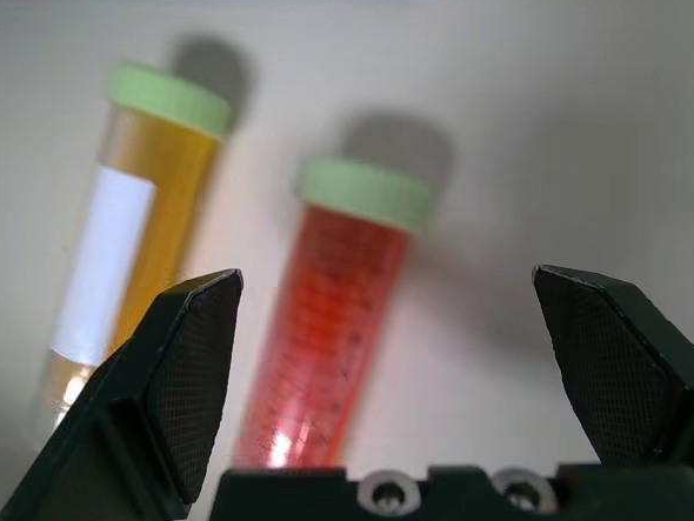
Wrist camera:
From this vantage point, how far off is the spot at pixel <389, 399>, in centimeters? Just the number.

13.4

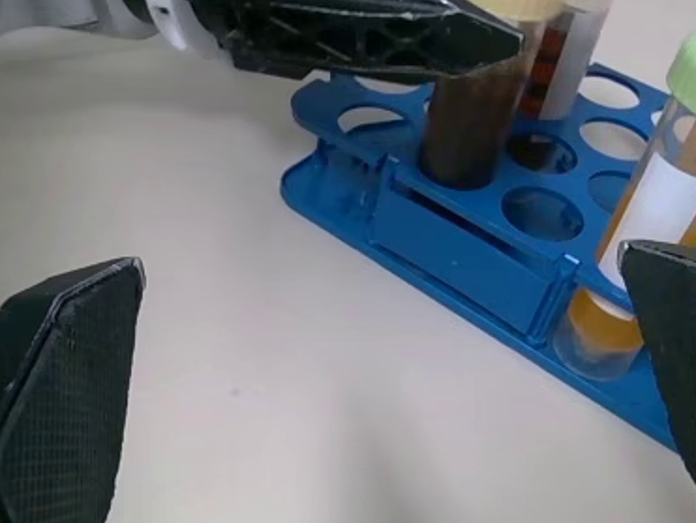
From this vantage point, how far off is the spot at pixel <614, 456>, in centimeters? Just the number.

23.7

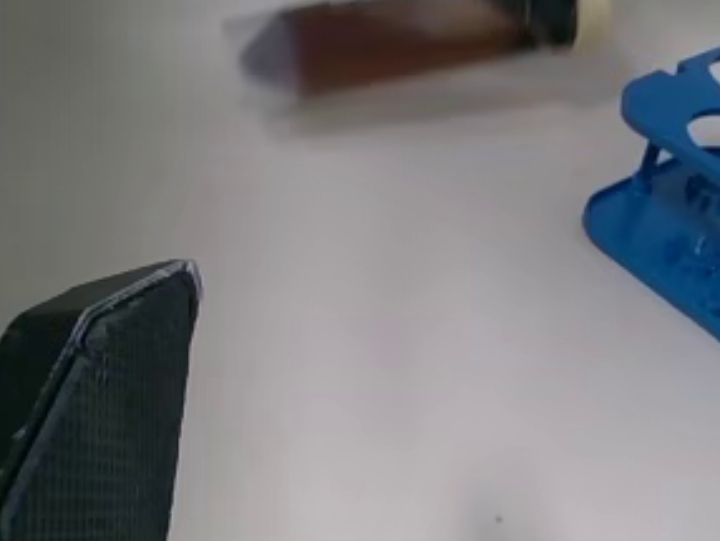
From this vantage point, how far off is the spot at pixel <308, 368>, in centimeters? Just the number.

23.3

